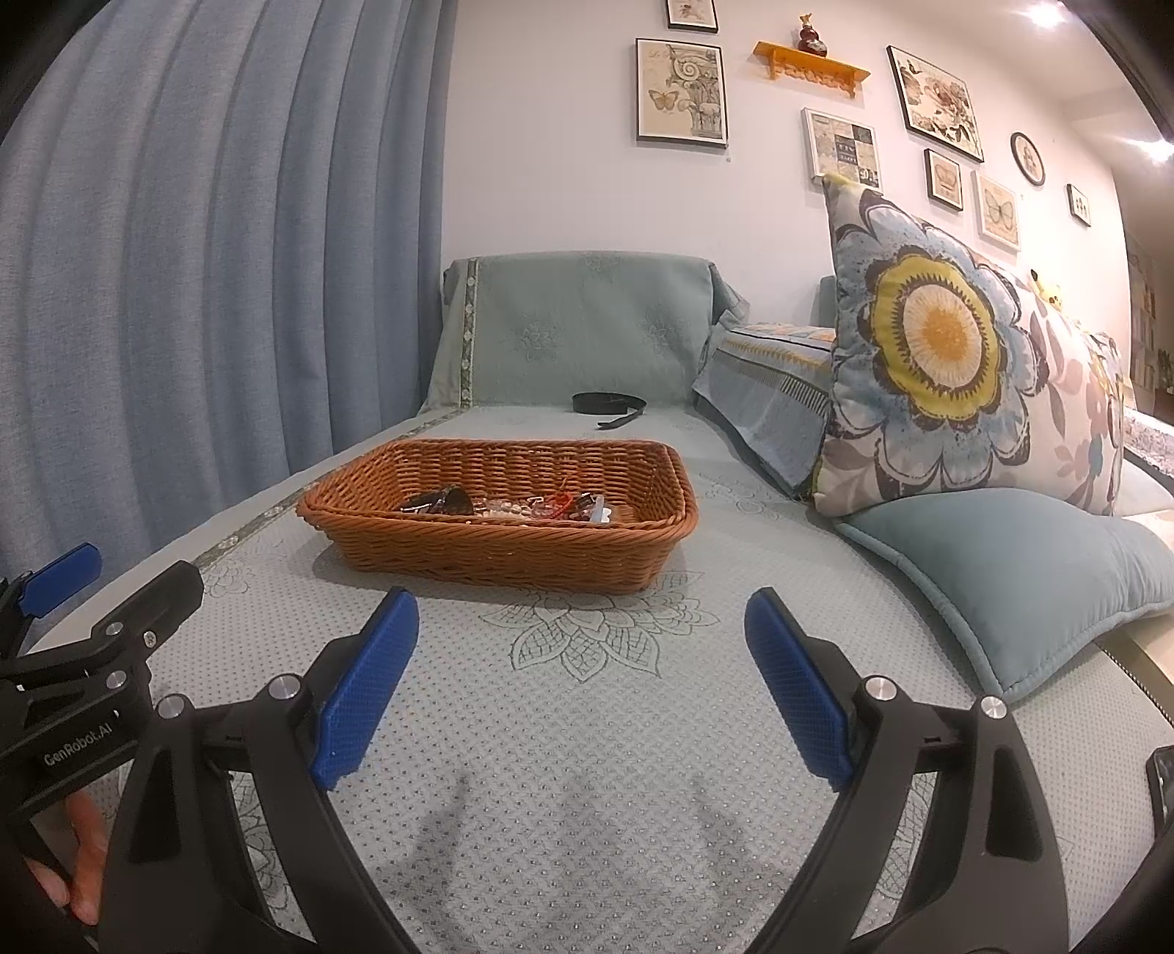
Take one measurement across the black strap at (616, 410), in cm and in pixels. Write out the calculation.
Physical size: about 17.2 cm
Edge pixels: (574, 410), (643, 410)
Size in pixels = 643 - 574 = 69 px
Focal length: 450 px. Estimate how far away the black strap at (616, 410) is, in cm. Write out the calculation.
Distance from the camera = focal length * physical size / size in pixels = 450 * 17.2 / 69 = 112.2 cm
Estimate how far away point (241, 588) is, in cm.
27.6
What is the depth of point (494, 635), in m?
0.255
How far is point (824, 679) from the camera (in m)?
0.071
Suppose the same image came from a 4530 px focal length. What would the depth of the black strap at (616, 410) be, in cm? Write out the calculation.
Distance from the camera = focal length * physical size / size in pixels = 4530 * 17.2 / 69 = 1129.2 cm
